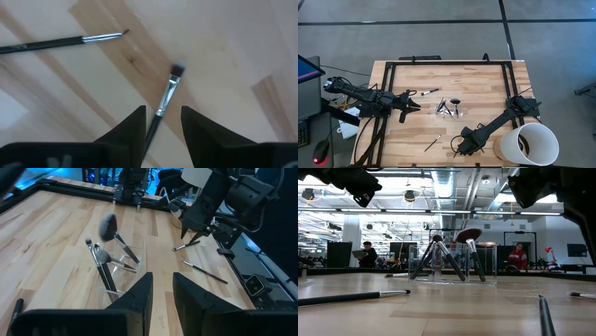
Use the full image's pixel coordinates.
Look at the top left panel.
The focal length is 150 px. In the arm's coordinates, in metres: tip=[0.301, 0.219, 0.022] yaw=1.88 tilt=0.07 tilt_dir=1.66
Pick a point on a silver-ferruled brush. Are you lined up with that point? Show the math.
Silver-ferruled brush: at (168, 91)
Going straight down, the gripper lands at: (159, 93)
Offset right in the picture ≈ 0.008 m
Offset up in the picture ≈ 0.002 m
Picture right, in the arm's axes = (cos(yaw), sin(yaw)) = (cos(1.88), sin(1.88)) = (-0.304, 0.953)
Picture up, in the arm's axes = (-sin(yaw), cos(yaw)) = (-0.953, -0.304)
Move = offset right * picture right + offset up * picture up = 0.008 * (-0.304, 0.953) + 0.002 * (-0.953, -0.304) = (-0.004, 0.007) m
Target = tip + move = (0.301, 0.219) + (-0.004, 0.007) = (0.297, 0.226) m
Length of the move = sqrt((-0.004)^2 + 0.007^2) = 0.008 m
Lined up (within 0.02 m)? 0.008 < 0.02, so yes
